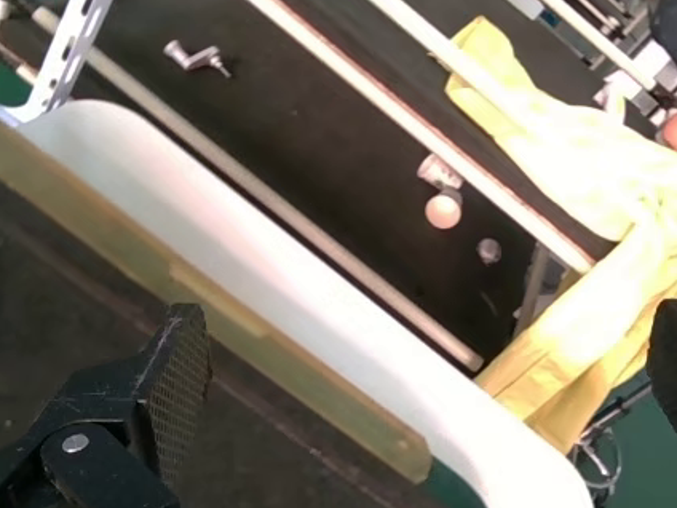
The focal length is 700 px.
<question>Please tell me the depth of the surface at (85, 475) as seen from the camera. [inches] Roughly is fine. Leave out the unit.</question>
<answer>4</answer>
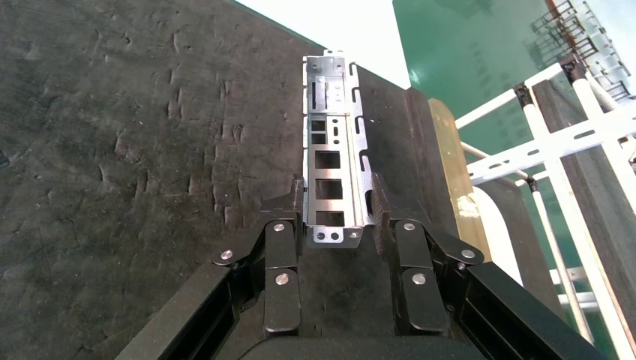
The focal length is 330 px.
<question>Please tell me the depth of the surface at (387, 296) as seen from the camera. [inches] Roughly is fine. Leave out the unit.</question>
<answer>8</answer>
